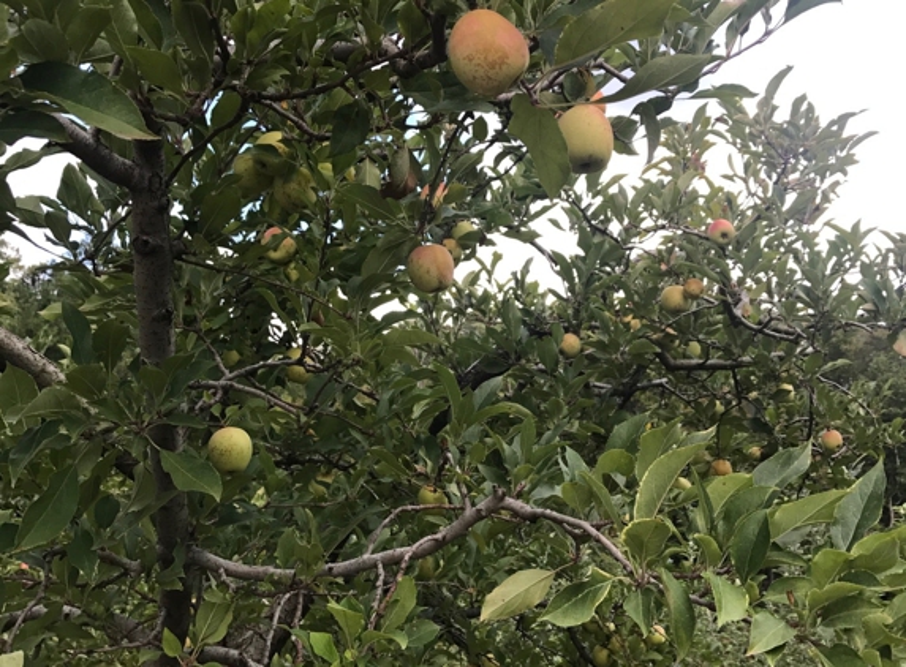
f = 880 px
[request] How far does the camera sit from the unripe apple at (487, 52)? Measure in m. A rough figure will do. Number only.
[reply] 0.72
[request] Which would the camera see as farther away: the spot at (516, 3) or the green leaf at (87, 98)?
[reply] spot at (516, 3)
[request] Using depth, how far is the spot at (516, 3) from the unripe apple at (487, 52)? Measure in m. A rough figure will do. Number only.
[reply] 0.08
[request] Which one is more in the foreground, the spot at (546, 149) or the spot at (52, 433)?
[reply] spot at (546, 149)
[request] camera to the spot at (468, 46) distance pls
Measure in m. A rough figure will do. Number only.
[reply] 0.72
